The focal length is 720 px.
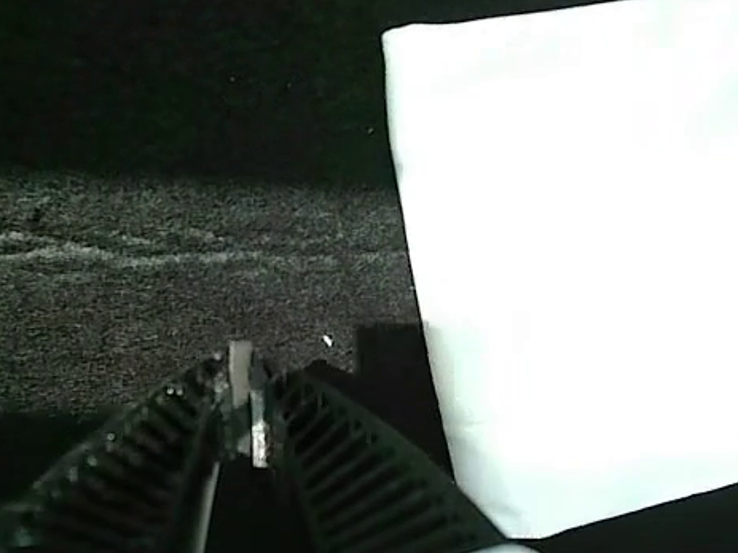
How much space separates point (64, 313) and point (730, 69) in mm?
190

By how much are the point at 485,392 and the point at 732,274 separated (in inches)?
3.02

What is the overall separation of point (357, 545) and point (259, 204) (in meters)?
0.119

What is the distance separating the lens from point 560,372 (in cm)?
22.0

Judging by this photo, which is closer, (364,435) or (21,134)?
(364,435)

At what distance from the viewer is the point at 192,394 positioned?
12.0 cm

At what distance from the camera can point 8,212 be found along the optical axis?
184 millimetres

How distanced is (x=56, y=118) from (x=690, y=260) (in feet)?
0.579

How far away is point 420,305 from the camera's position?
20.9 cm

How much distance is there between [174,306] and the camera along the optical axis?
0.198 m

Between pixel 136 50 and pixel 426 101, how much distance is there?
0.076 metres

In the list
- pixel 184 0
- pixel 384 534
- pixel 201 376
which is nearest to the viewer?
pixel 384 534

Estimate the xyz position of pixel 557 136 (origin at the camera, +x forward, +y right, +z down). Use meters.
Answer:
(0.199, 0.050, -0.038)

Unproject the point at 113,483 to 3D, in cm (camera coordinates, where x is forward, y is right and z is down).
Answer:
(9.6, -3.4, 2.8)

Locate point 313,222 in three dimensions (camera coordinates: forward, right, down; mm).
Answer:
(196, -15, -15)

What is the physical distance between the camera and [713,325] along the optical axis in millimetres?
220

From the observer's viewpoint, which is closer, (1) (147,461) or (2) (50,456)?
(1) (147,461)

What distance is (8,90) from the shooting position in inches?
6.89

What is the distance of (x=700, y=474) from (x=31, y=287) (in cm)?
20.8

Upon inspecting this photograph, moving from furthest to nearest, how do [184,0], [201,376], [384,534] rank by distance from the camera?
[184,0] → [201,376] → [384,534]

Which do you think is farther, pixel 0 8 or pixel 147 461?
pixel 0 8

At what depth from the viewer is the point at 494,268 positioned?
20.8 centimetres

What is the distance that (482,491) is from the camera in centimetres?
23.0
